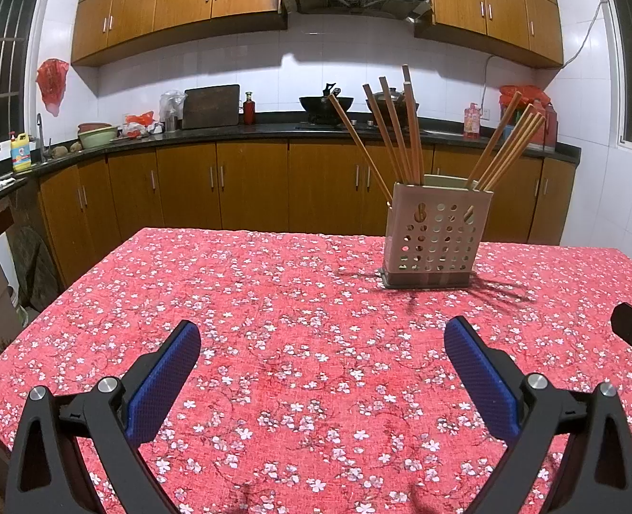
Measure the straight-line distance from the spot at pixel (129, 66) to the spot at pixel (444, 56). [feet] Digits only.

7.8

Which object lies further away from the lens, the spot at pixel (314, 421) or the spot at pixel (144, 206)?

spot at pixel (144, 206)

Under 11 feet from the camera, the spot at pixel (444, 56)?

yes

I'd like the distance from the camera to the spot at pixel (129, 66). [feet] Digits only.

5.2

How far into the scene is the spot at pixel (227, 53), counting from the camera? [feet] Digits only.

5.3

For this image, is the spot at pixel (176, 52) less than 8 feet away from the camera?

yes

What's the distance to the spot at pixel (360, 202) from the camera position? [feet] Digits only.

4.9

